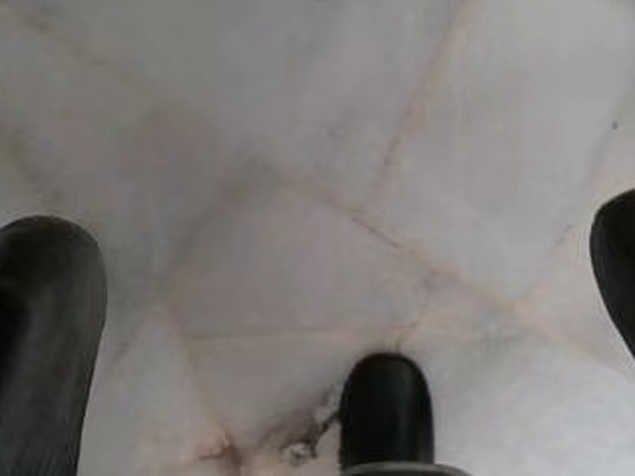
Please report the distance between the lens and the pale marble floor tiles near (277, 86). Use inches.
Roughly 26.1 in from the viewpoint.
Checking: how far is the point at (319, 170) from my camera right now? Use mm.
That's 657 mm.
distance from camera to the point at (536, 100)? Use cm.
The camera is 65.0 cm from the point at (536, 100).
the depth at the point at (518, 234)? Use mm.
Estimated at 644 mm.
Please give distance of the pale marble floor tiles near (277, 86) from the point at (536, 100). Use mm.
About 208 mm, straight-line.
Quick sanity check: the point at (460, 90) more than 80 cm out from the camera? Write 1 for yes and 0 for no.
0
